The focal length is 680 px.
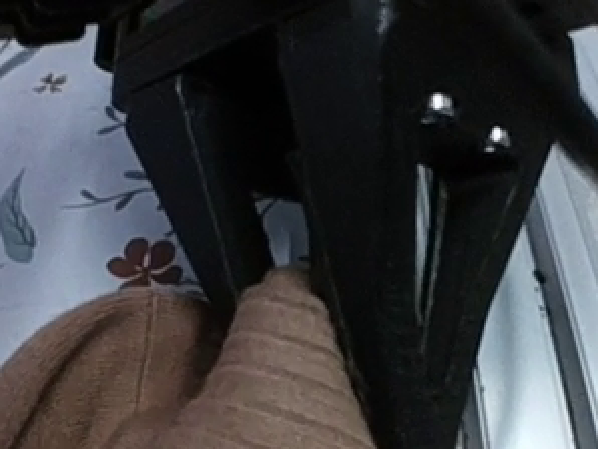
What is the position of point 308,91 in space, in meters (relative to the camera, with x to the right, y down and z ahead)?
(0.001, -0.020, 0.103)

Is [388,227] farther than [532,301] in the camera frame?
No

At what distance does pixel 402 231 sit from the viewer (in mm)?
103

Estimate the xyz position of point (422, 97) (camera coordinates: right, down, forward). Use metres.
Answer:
(0.019, -0.019, 0.101)

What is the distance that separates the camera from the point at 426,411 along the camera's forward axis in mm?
109

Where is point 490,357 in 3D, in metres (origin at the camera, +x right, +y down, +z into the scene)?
(0.045, 0.032, 0.156)

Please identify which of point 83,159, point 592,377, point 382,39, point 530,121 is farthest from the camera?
point 83,159

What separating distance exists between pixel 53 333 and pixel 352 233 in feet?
0.20

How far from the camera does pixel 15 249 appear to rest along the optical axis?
162mm

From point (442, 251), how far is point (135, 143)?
0.06m

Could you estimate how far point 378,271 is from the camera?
0.334 feet

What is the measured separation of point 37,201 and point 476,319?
11.7 cm

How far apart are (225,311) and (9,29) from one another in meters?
0.06

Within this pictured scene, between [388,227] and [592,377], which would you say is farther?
[592,377]

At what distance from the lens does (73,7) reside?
8.1cm

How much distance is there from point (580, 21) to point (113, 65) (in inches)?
3.93

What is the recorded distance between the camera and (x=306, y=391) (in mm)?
100

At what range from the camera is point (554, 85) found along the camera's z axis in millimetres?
57

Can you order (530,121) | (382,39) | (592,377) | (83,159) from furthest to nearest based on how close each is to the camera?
(83,159) → (592,377) → (530,121) → (382,39)

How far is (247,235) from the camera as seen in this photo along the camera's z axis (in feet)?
0.41

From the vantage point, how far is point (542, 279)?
6.86 inches

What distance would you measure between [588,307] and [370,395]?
9.1 centimetres

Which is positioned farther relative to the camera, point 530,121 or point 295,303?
point 530,121
